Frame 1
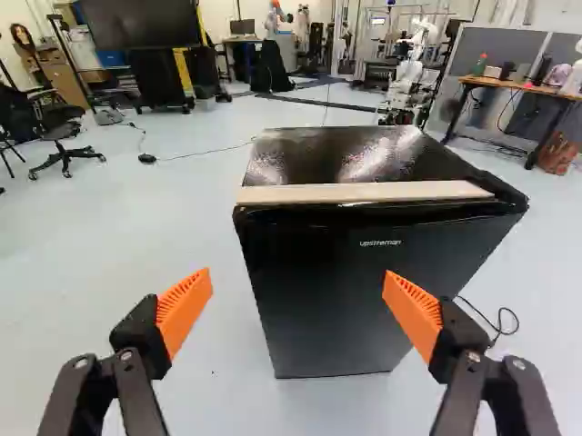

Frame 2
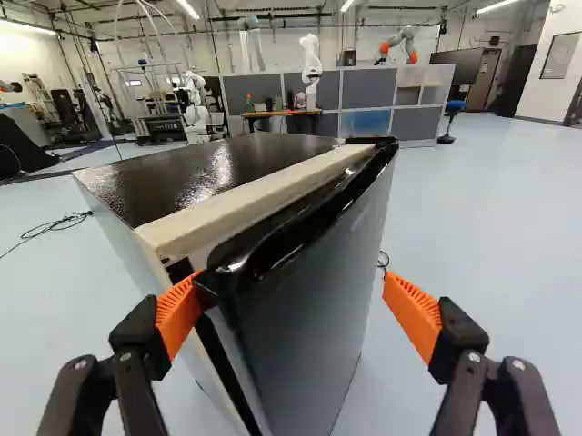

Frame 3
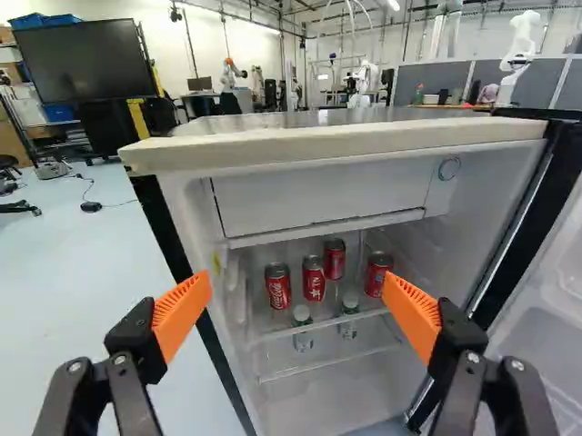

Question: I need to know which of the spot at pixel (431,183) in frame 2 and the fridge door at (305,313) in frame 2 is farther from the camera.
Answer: spot at pixel (431,183) in frame 2

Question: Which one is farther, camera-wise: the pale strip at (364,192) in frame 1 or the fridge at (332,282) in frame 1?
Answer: fridge

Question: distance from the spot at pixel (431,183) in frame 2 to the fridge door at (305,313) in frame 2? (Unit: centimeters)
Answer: 269.8

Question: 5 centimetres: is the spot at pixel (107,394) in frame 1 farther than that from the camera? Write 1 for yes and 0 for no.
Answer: 1

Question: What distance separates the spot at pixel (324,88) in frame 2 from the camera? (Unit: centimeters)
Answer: 324.5

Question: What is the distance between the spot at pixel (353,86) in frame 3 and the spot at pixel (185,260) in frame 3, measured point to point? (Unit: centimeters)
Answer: 282.7

